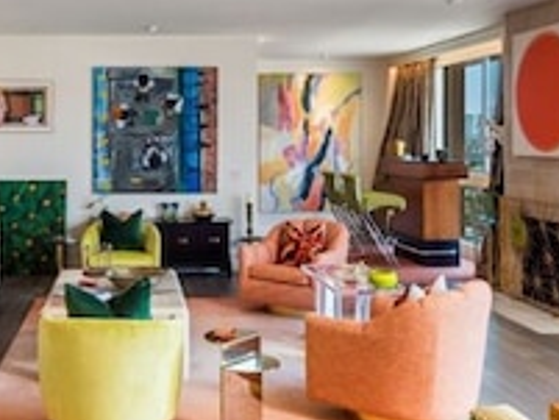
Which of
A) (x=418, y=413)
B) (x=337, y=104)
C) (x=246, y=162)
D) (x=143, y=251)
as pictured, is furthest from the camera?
(x=337, y=104)

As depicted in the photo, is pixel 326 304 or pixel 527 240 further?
pixel 527 240

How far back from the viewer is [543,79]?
329 inches

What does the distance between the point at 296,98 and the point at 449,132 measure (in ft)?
7.96

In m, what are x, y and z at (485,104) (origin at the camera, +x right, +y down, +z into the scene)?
(2.35, -1.22, 11.54)

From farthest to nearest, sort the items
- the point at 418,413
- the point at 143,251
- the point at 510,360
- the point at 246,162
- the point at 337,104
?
the point at 337,104 → the point at 246,162 → the point at 143,251 → the point at 510,360 → the point at 418,413

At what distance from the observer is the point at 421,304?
4.61 m

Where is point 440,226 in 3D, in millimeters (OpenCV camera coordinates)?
(1616, 182, 10031)

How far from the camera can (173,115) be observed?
10164mm

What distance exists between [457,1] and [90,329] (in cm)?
532

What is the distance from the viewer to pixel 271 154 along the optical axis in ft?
44.9

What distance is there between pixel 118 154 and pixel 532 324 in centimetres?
461

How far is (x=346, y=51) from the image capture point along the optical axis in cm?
1261

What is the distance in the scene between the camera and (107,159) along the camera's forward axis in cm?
1011

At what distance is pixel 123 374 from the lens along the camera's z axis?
13.4ft

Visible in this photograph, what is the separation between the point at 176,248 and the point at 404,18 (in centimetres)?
328

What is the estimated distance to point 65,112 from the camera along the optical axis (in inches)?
395

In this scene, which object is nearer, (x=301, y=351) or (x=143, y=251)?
(x=301, y=351)

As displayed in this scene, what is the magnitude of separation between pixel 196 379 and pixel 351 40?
6.37 m

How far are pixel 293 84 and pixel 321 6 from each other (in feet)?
18.0

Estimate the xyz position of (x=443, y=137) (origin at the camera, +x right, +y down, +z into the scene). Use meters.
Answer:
(2.04, -0.91, 12.54)

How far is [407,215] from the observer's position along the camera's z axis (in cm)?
1046

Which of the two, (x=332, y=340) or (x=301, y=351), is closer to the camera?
(x=332, y=340)
